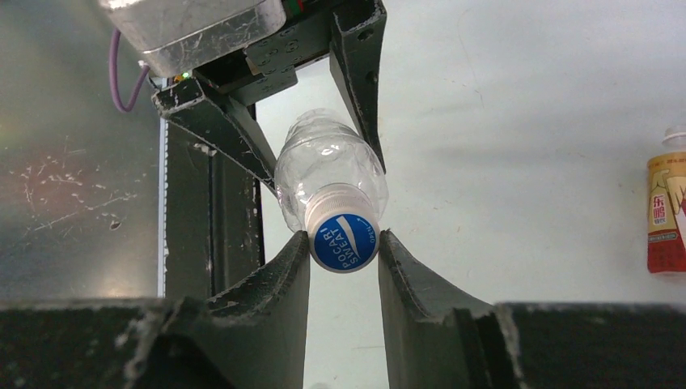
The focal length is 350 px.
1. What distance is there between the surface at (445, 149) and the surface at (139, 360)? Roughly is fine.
About 45 cm apart.
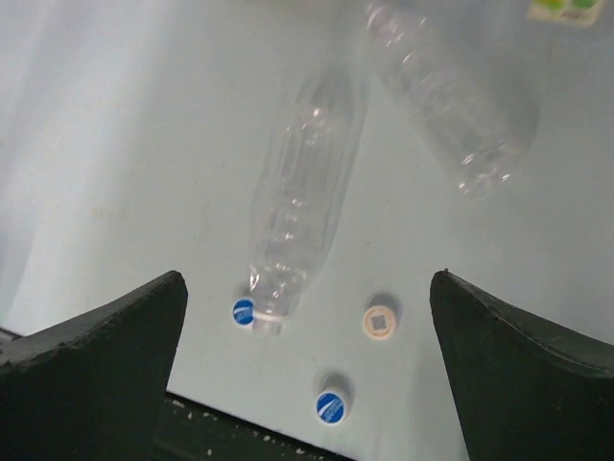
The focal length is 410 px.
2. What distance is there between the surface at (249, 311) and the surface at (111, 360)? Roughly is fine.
About 30 cm apart.
